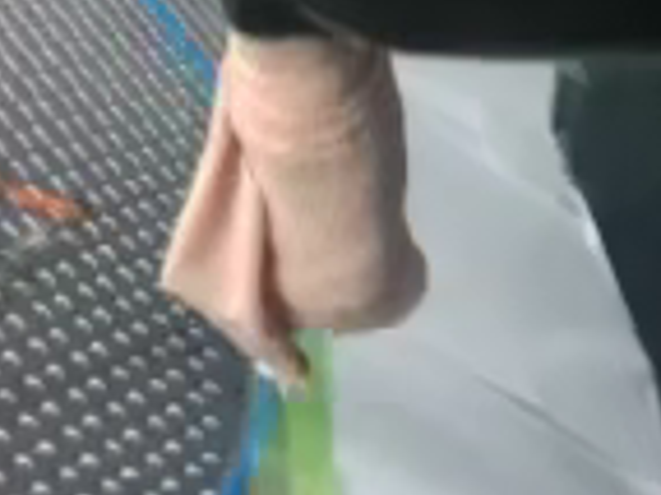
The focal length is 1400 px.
pixel (108,196) z-depth (mm): 737
pixel (436,94)/pixel (53,76) farther from lens: pixel (436,94)
pixel (404,372) depth value (mm): 804
line length pixel (108,196) to pixel (436,94) (mm): 357
pixel (436,335) distance to camera (mm): 847
Distance (pixel (53,76), pixel (640,488)) (mm): 439
depth to pixel (640,488) (mm): 888
pixel (348,349) depth estimate (mm): 785
